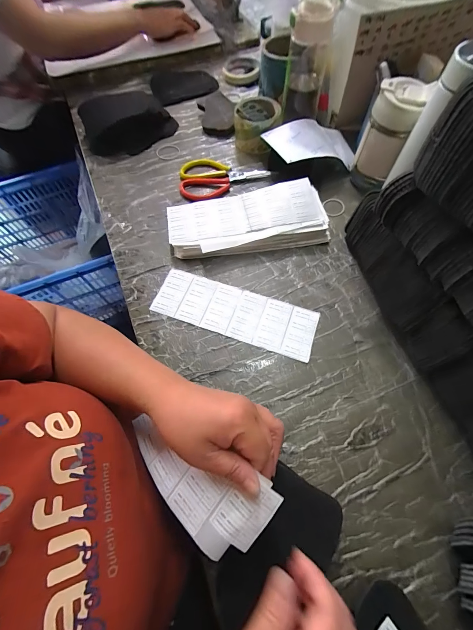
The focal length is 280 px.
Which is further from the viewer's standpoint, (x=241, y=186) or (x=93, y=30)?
(x=93, y=30)

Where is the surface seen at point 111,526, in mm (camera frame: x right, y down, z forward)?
(-100, 169, 227)

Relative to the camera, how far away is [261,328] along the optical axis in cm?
43.0

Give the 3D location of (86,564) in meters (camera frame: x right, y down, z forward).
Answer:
(-0.106, 0.178, 0.202)

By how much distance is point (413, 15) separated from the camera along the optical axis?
1.412 ft

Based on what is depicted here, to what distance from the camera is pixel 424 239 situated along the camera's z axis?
327 mm

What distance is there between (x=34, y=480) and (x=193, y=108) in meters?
0.738

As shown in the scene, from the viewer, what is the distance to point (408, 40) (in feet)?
1.515

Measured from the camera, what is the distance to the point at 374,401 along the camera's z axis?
38.5 cm

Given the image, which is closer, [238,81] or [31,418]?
[31,418]

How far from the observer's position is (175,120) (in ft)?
2.093

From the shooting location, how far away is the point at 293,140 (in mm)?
529

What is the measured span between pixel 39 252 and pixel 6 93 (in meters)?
0.426

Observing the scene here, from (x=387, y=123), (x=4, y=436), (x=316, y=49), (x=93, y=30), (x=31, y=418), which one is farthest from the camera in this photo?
(x=93, y=30)

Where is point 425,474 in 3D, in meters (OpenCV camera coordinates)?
(0.230, 0.194, 0.346)

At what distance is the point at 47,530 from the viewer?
0.194m

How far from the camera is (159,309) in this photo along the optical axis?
0.445 metres

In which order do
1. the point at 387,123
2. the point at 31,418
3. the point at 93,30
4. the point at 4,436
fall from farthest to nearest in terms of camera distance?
the point at 93,30 > the point at 387,123 > the point at 31,418 > the point at 4,436

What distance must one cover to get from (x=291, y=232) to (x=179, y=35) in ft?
2.161

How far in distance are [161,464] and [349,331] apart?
12.24 inches

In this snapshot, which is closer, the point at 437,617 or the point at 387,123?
the point at 437,617

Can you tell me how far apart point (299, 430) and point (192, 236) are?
1.102 ft

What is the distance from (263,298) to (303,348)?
0.101 meters
